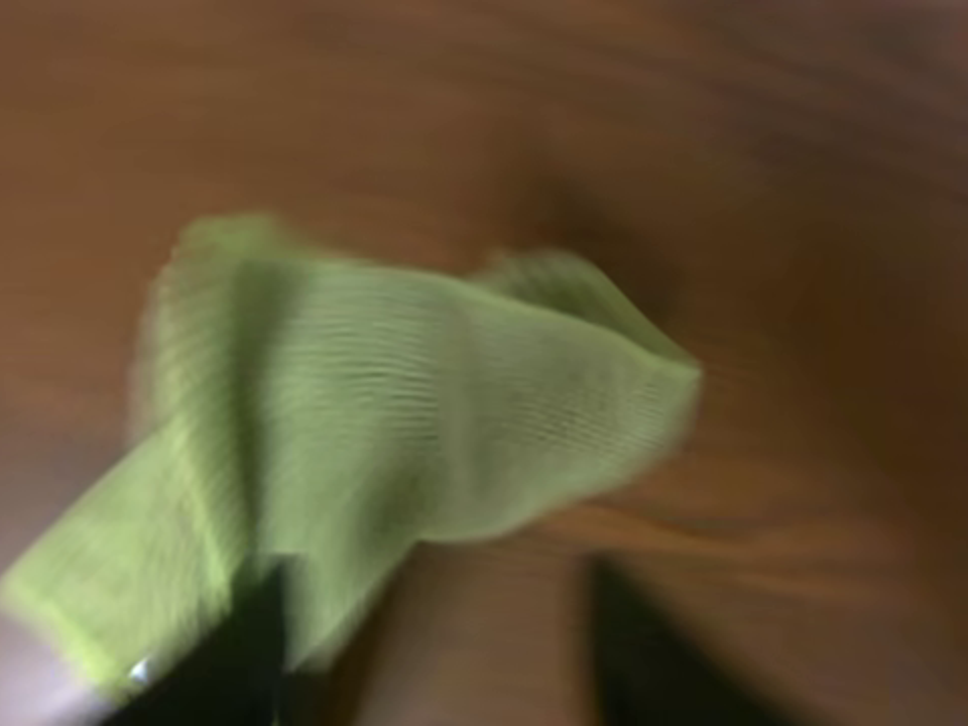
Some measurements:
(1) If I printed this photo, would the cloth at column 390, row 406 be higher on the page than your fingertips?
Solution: Yes.
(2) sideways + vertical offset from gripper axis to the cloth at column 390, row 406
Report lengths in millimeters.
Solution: 18 millimeters to the left and 59 millimeters down.
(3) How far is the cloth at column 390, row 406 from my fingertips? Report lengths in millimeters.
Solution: 179 millimeters.
